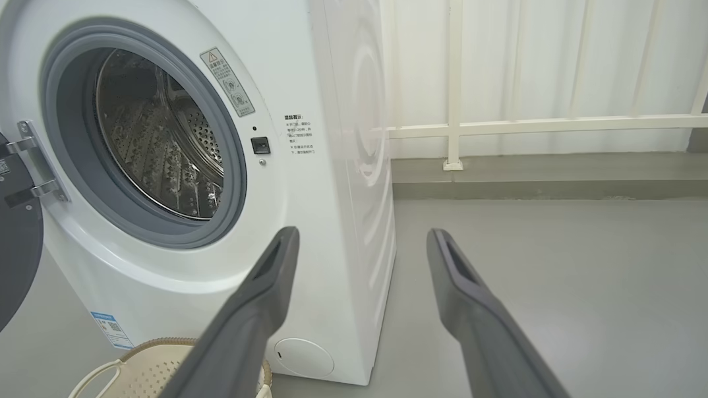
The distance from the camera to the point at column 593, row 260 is 78.2 cm.
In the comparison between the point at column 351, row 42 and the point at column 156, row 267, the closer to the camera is the point at column 351, row 42.
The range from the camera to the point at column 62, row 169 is 49.0 cm.
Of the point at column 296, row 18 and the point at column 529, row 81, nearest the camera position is the point at column 296, row 18.
